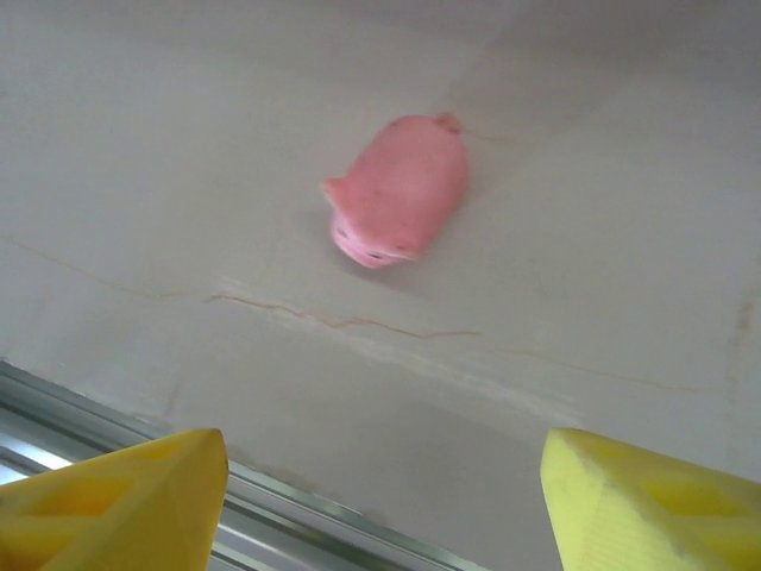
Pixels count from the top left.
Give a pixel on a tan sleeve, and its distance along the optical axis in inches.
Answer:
This photo doesn't show any tan sleeve.
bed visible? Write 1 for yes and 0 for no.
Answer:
0
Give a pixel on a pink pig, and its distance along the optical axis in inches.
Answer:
(398, 202), 4.9 inches
